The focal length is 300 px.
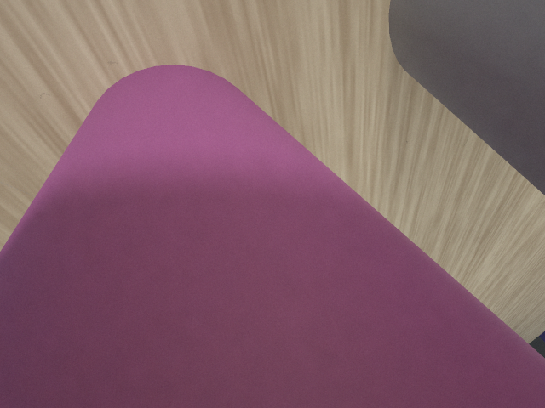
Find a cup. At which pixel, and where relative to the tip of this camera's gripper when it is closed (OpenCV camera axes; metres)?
(231,275), offset (-0.001, -0.023, -0.099)

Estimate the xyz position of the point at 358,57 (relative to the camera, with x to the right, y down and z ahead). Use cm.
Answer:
(2.4, -4.1, 8.5)

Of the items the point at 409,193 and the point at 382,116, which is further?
the point at 409,193

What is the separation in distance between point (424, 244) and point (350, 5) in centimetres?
14.3

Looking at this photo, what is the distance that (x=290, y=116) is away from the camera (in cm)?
9.0

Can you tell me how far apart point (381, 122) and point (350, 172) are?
0.070 ft

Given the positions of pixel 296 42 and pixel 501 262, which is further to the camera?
pixel 501 262

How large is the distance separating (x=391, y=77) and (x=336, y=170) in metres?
0.035

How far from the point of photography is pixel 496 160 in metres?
0.142

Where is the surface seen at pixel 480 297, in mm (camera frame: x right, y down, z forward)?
(200, 90, 290)

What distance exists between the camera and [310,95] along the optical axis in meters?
0.088

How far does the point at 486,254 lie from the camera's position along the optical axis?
220 mm

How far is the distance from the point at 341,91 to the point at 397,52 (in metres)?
0.018

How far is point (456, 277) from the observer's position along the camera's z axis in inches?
9.11

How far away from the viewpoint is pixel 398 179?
0.419ft

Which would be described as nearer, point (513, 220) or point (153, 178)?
point (153, 178)

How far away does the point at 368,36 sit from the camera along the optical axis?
0.268 feet

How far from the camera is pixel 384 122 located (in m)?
0.104
